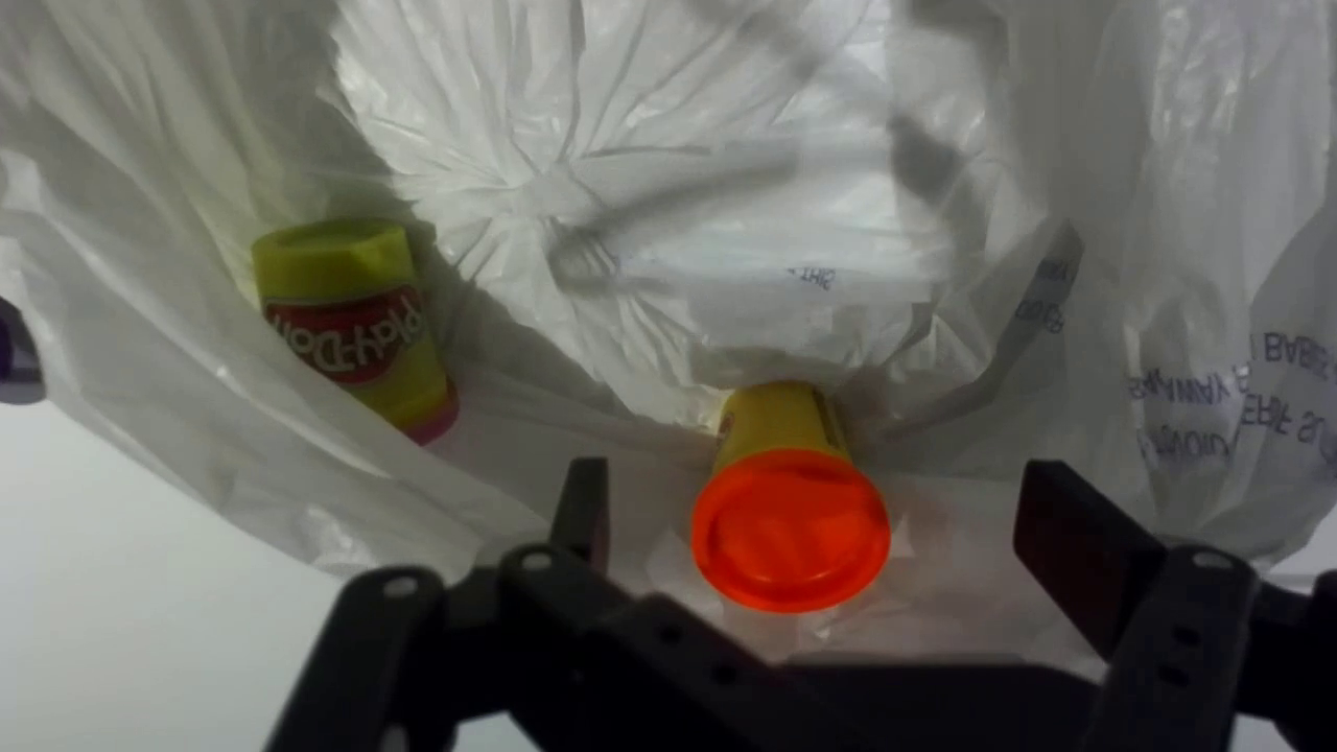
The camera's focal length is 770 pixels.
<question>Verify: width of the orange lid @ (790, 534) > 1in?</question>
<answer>Yes.</answer>
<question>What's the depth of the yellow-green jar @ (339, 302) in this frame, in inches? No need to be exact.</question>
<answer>About 7in from the camera.</answer>
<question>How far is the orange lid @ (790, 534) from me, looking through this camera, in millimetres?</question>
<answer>The orange lid @ (790, 534) sits about 199mm away.</answer>
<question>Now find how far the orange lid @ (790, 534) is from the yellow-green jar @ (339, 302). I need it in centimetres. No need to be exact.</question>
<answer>Roughly 13cm.</answer>
